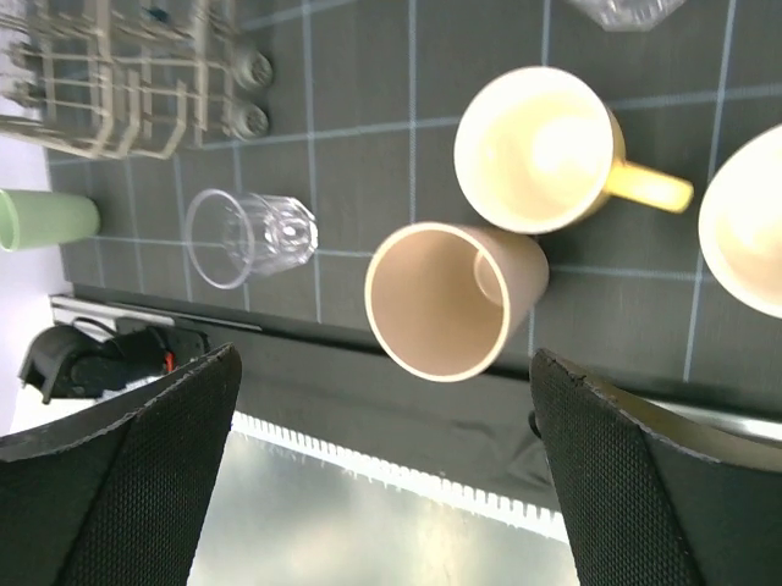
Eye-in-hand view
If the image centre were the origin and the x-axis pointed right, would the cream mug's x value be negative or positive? positive
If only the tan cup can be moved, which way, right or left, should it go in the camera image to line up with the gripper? left
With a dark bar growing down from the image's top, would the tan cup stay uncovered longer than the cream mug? yes
